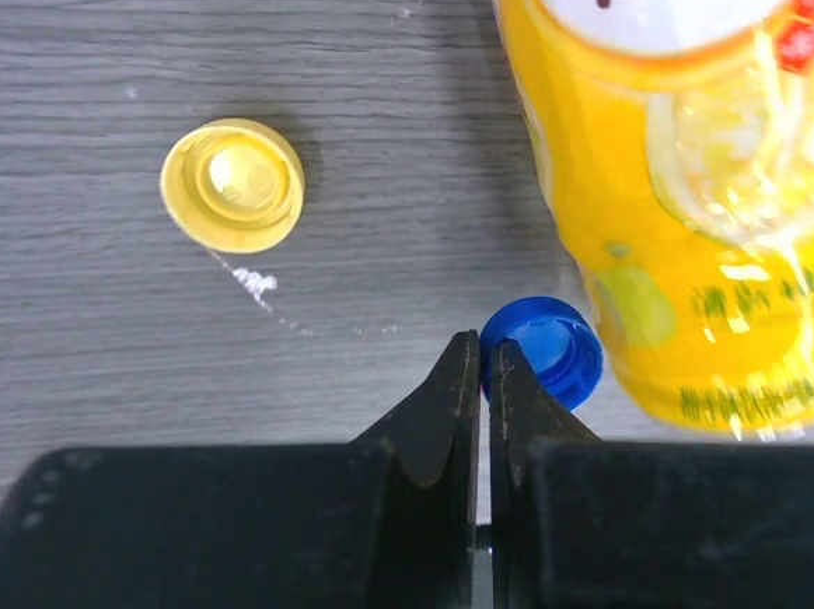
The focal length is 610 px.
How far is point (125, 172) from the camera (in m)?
0.143
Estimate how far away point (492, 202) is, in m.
0.161
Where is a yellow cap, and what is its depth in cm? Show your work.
Location: (233, 181)
Opposite edges: (231, 119), (231, 252)
Size in pixels = 252 - 119 = 133 px
Real size ≈ 3.1 cm
Distance = focal length · real size / size in pixels = 610 · 3.1 / 133 = 14.2 cm
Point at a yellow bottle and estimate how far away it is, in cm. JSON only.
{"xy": [699, 48], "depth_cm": 9.2}
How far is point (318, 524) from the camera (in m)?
0.032
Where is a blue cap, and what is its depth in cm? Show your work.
Location: (538, 321)
Opposite edges: (499, 311), (600, 378)
Size in pixels = √((600 - 499)² + (378 - 311)²) = 121 px
Real size ≈ 3.0 cm
Distance = focal length · real size / size in pixels = 610 · 3.0 / 121 = 15.1 cm
